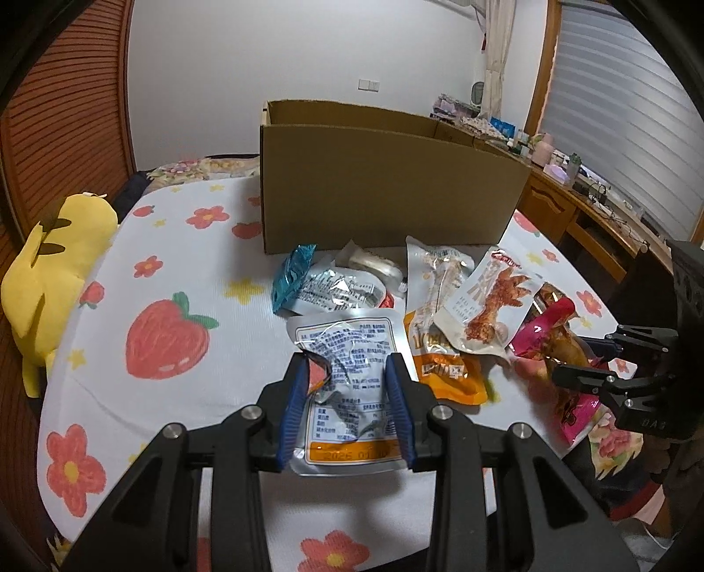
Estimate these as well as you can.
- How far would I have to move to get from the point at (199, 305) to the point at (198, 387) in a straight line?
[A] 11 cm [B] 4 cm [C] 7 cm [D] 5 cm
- [C]
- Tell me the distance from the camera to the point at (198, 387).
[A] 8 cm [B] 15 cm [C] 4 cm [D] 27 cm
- [B]
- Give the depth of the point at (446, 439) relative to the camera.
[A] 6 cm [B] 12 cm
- [A]
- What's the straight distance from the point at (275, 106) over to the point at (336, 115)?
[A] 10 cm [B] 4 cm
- [A]
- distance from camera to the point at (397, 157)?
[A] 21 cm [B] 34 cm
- [A]
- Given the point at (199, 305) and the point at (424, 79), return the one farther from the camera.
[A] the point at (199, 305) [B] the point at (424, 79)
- [B]
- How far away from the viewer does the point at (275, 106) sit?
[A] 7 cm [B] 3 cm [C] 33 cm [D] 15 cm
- [C]
